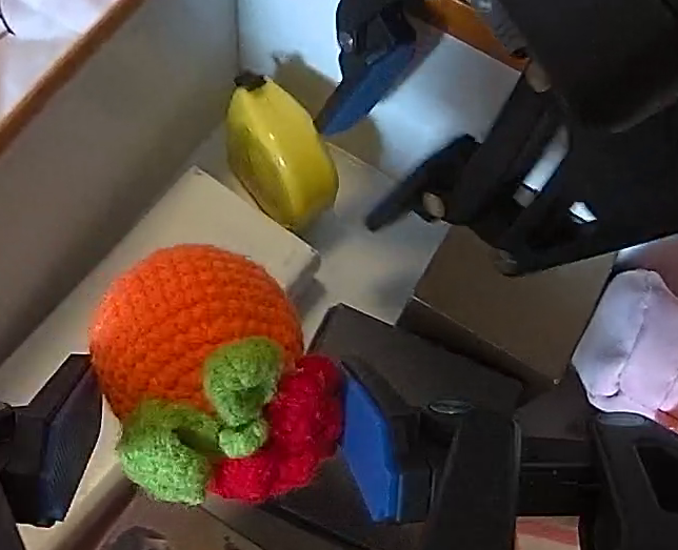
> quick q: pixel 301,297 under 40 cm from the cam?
Yes.
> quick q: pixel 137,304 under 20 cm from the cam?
Yes.
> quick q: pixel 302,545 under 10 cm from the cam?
No.
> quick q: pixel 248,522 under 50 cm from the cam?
Yes.
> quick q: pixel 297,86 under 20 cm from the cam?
No.
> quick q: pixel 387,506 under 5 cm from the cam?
No.
